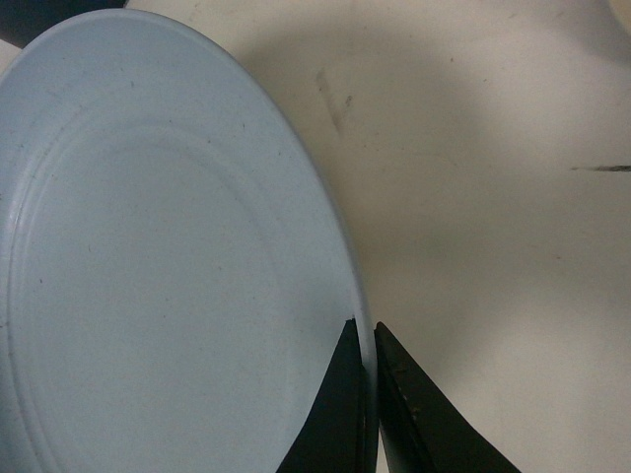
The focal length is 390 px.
Q: Is the spot at pixel (563, 80) or is the spot at pixel (396, 94) the farther one from the camera? Reply in plain English.
A: The spot at pixel (396, 94), by depth.
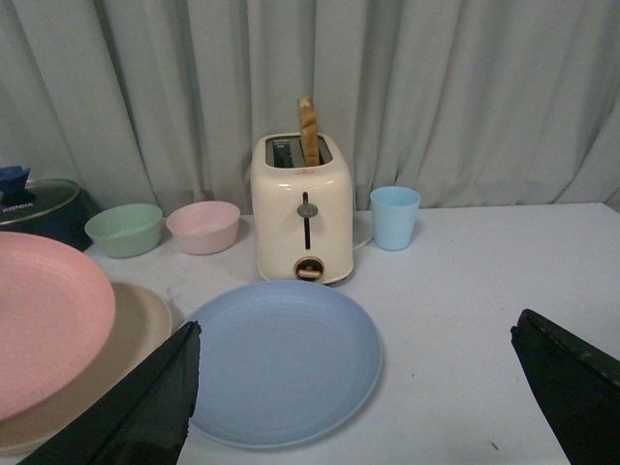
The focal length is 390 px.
Q: Is the spot at pixel (355, 177) or is the spot at pixel (413, 68) the farther one from the camera? Reply in plain English.
A: The spot at pixel (355, 177), by depth.
